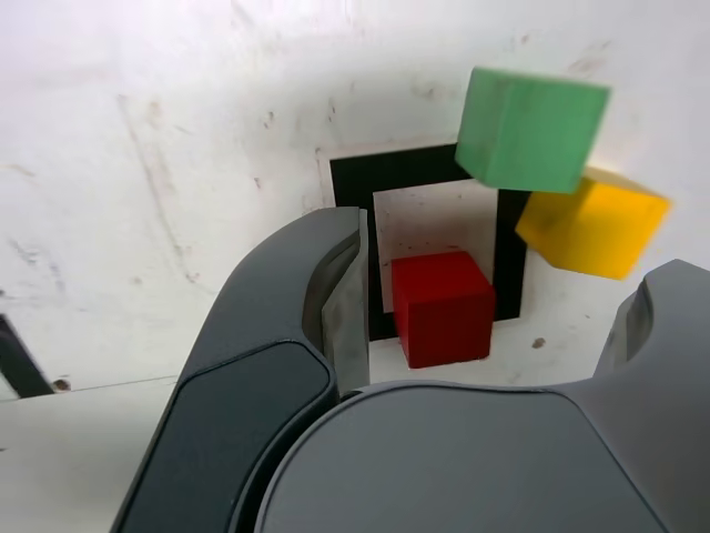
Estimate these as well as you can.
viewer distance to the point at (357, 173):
7.6 inches
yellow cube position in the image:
(592, 224)
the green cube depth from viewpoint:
5.8 inches
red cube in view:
YES
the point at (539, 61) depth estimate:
6.9 inches
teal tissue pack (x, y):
not in the image
